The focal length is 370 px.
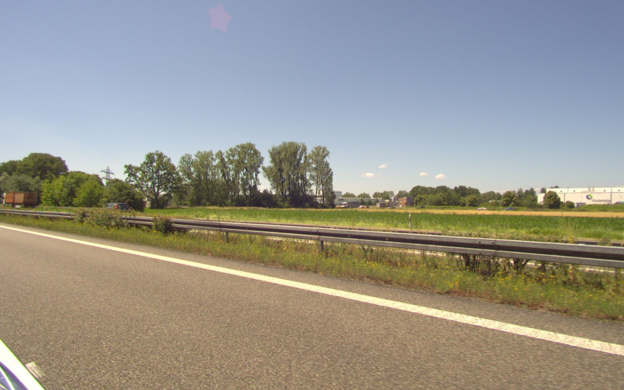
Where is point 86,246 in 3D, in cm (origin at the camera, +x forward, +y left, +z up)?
(1153, 721, -161)

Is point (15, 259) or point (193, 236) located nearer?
point (15, 259)

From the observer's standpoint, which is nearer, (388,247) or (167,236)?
(388,247)

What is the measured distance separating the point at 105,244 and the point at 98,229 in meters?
4.81

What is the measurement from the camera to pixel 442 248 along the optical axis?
7.21m

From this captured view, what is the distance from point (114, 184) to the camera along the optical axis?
74519mm

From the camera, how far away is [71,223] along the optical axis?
67.2 feet

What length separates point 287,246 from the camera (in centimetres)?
1006

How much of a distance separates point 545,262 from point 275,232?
243 inches

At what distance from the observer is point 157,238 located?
13.3 metres

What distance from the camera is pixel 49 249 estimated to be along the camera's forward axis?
1106 cm

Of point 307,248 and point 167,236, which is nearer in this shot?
point 307,248

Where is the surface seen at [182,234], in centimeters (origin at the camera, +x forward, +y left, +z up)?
(1408, 500, -147)

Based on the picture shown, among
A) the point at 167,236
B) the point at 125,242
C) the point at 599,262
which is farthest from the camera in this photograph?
the point at 167,236

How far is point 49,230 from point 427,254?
1879 cm

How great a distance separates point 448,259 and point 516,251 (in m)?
1.23

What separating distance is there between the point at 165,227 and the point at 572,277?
1237cm

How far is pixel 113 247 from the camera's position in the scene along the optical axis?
37.0ft

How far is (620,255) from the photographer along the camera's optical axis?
5.60m

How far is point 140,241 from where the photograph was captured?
40.8 ft

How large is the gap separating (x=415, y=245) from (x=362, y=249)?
148cm

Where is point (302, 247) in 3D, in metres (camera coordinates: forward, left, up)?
(9.90, 0.27, -1.37)

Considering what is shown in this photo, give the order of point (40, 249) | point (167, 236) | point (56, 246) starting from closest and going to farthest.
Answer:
1. point (40, 249)
2. point (56, 246)
3. point (167, 236)
